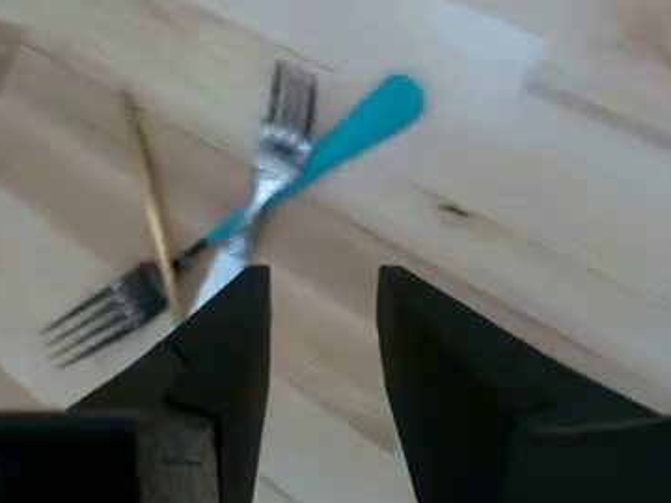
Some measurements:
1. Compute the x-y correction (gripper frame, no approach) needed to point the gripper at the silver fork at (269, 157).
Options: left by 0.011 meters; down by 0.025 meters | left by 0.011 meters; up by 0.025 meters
left by 0.011 meters; down by 0.025 meters
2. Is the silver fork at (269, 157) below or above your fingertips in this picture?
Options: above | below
above
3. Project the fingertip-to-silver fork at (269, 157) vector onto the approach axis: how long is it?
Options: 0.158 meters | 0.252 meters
0.158 meters
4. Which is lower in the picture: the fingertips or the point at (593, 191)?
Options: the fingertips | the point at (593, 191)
the fingertips
